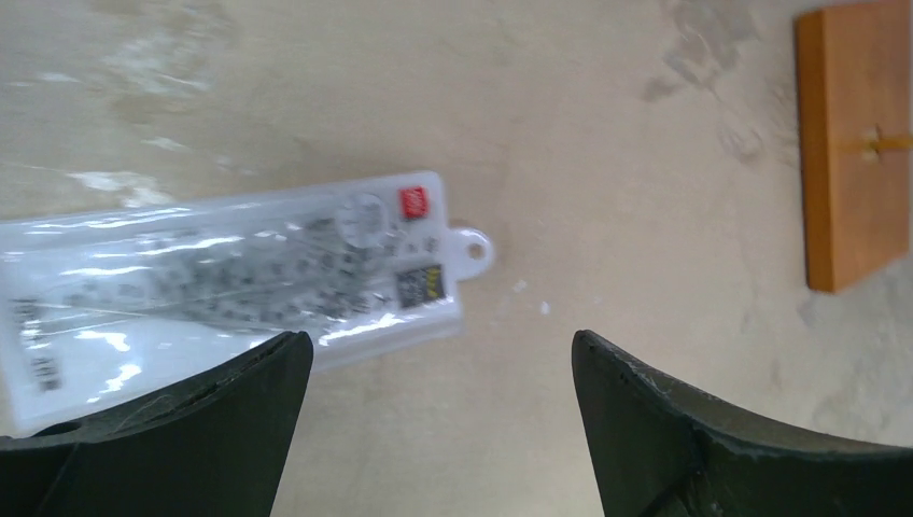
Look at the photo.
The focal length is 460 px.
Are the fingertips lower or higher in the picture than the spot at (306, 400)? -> higher
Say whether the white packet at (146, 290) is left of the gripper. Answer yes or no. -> yes
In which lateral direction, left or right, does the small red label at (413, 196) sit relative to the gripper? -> left
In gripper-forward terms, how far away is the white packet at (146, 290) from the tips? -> 2.9cm
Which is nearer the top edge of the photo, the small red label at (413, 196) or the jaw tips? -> the small red label at (413, 196)
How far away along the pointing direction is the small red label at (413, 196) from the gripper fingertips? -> 8.6cm
